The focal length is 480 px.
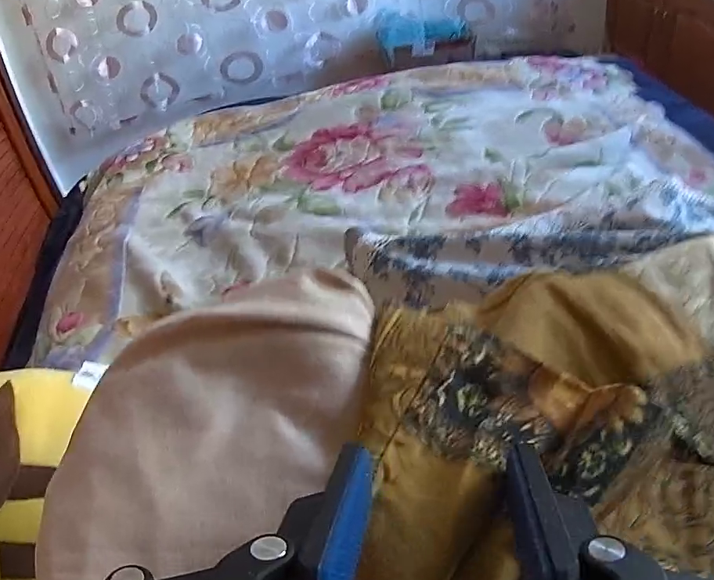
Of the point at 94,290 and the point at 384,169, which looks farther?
the point at 384,169

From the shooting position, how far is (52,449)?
298 mm

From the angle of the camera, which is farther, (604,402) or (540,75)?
(540,75)

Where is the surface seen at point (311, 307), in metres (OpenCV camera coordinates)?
(-0.015, 0.006, 0.161)

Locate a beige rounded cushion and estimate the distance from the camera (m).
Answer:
(202, 434), 0.142 m

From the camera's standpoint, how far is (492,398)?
0.117 m

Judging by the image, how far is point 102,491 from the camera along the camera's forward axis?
13.4cm

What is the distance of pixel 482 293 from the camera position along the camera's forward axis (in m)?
0.442

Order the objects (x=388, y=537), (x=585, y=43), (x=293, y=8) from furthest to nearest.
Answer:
(x=585, y=43) → (x=293, y=8) → (x=388, y=537)

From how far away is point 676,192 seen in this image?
0.529m

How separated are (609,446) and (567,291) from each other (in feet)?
0.280

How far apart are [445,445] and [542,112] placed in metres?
0.983

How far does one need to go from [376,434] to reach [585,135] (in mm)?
902

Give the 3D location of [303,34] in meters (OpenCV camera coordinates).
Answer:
(-0.230, -0.943, 1.604)

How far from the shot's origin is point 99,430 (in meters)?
0.152

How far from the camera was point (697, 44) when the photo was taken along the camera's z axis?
1243 mm

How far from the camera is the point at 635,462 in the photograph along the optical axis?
9.9cm

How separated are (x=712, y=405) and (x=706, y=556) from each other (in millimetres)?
60
